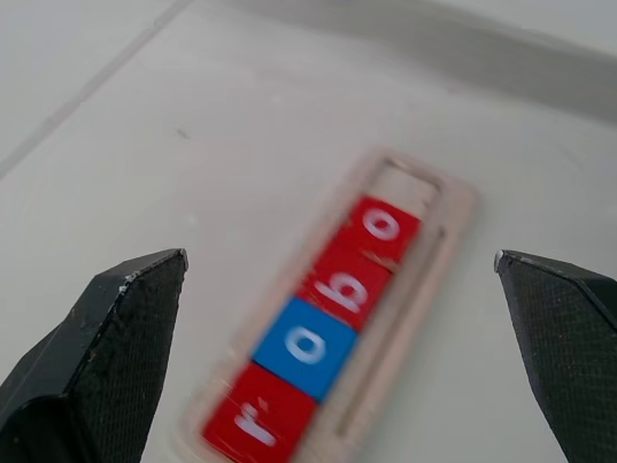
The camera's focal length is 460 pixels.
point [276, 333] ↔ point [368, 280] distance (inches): 2
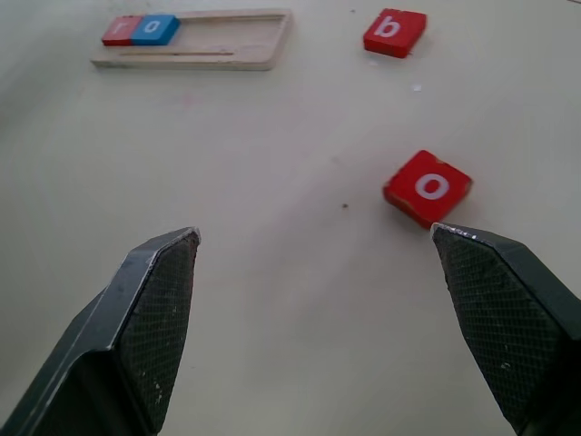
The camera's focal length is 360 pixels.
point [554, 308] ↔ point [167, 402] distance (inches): 3
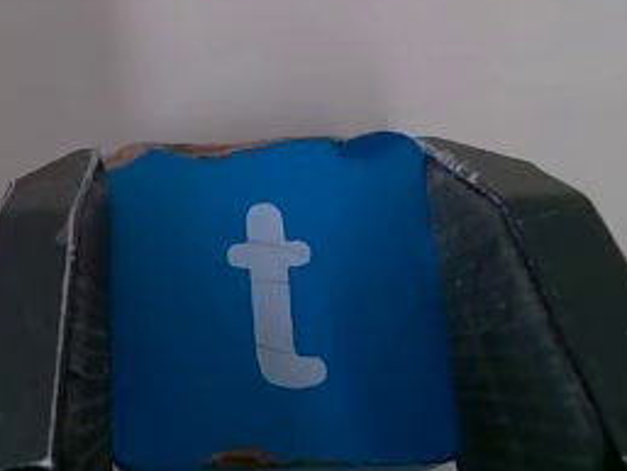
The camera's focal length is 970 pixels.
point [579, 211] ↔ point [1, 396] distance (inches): 2
